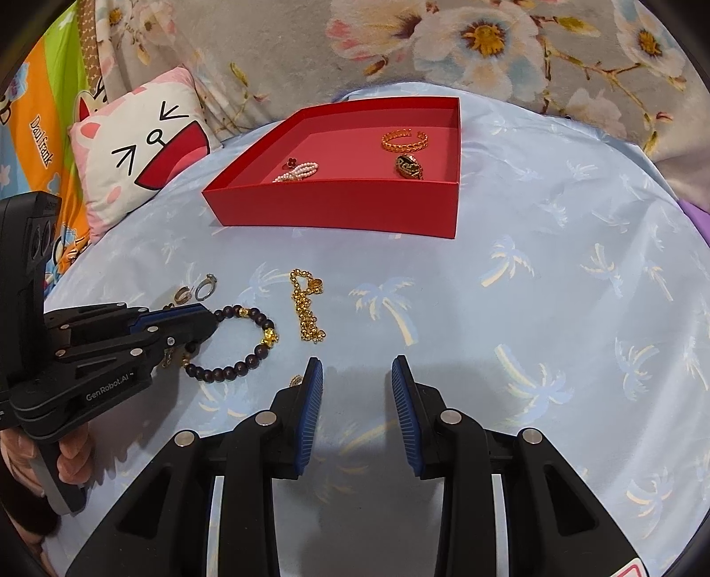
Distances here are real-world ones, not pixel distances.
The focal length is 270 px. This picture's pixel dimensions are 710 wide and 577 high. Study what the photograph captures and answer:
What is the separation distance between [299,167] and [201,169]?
0.282 m

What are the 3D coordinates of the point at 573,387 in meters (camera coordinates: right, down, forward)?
(0.115, 0.047, 0.107)

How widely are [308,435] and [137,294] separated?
263 millimetres

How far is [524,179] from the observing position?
23.9cm

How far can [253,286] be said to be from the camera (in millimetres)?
197

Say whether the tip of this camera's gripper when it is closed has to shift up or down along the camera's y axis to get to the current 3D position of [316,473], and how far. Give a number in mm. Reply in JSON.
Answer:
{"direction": "down", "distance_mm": 44}

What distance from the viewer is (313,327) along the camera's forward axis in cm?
16.3

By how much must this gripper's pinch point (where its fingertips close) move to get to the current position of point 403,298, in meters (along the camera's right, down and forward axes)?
(0.028, -0.036, 0.037)

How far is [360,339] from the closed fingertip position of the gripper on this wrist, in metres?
0.027

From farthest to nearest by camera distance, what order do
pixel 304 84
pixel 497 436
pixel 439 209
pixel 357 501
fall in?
pixel 304 84
pixel 439 209
pixel 357 501
pixel 497 436

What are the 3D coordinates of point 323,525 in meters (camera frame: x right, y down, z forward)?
(-0.015, 0.100, 0.090)

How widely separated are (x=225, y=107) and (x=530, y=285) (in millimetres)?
706

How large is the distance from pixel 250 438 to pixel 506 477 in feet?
0.253

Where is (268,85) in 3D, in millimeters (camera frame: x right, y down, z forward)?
(-183, -441, 420)

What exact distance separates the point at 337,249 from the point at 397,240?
4.7cm

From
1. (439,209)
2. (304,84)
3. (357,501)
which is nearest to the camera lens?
(357,501)

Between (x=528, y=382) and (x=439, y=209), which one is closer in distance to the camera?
(x=528, y=382)

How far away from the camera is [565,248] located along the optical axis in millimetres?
171

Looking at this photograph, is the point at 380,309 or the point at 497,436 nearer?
the point at 497,436

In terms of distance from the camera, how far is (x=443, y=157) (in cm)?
26.9

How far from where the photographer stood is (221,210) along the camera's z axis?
25.0 centimetres

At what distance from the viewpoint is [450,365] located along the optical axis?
0.436 feet

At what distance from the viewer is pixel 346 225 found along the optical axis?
0.219 metres

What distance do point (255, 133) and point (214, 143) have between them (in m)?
0.118

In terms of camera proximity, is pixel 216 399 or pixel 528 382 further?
pixel 216 399

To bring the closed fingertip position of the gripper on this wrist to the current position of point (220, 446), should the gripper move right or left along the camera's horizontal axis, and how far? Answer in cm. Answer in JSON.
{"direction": "left", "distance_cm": 4.2}

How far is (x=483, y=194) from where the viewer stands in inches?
9.02
